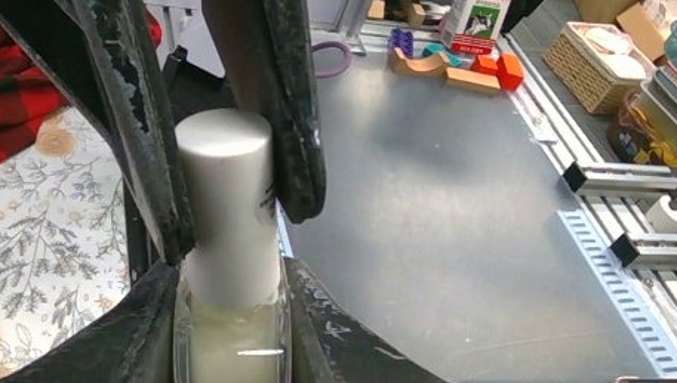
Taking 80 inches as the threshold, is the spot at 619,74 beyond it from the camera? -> Yes.
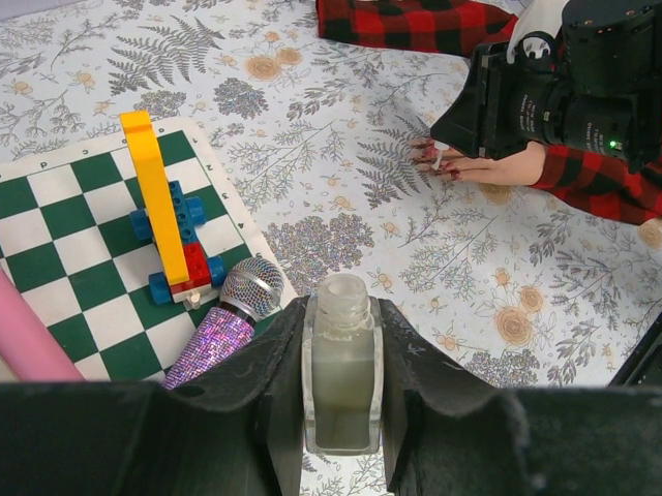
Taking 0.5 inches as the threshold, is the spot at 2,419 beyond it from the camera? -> Yes.
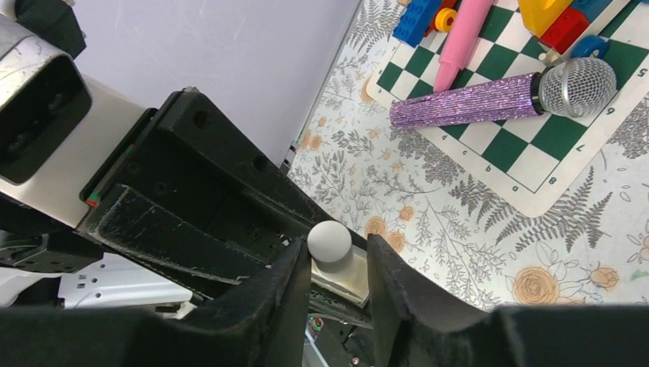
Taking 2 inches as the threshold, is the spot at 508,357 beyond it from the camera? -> No.
